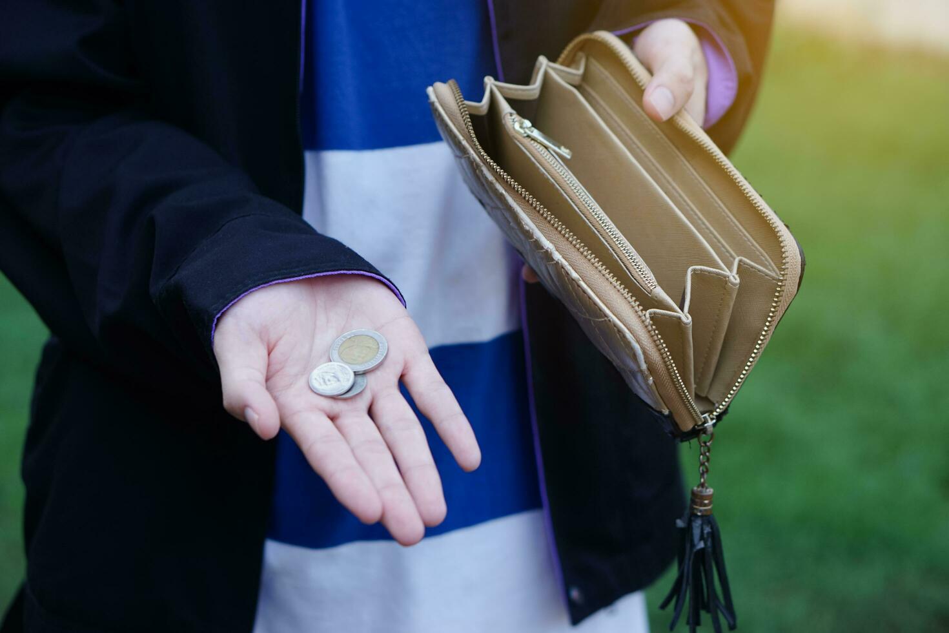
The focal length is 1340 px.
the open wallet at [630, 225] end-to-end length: 17.5 centimetres
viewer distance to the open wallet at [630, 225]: 62.9 centimetres
